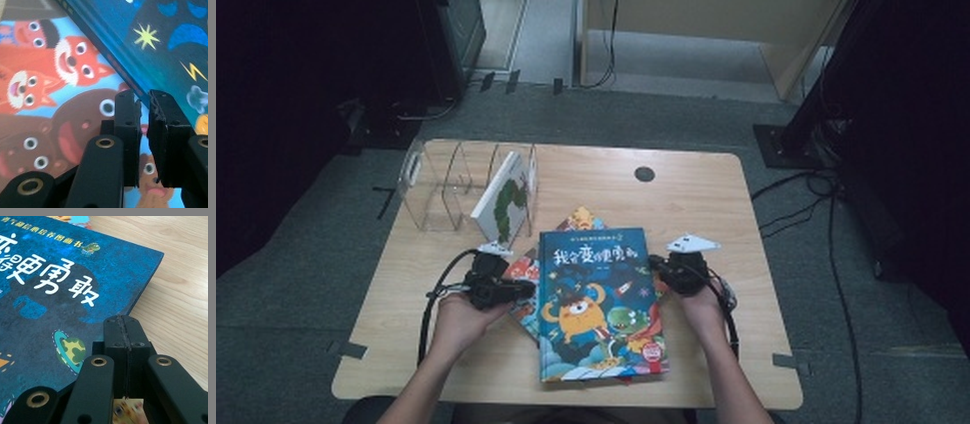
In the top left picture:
At what distance from the camera does the fox book located at (31, 116) appear?
Answer:
It's roughly 10.7 centimetres from the lens.
In three-dimensional space, how far apart are the fox book located at (31, 116) and the surface at (108, 150)?
Answer:
~5.3 centimetres
How far apart, point to point, are the surface at (50, 4) and the surface at (132, 9)?
Answer:
It's about 4.7 centimetres.
Where along the depth axis is the surface at (132, 9), counting from the camera?
Answer:
Its depth is about 12.9 centimetres.
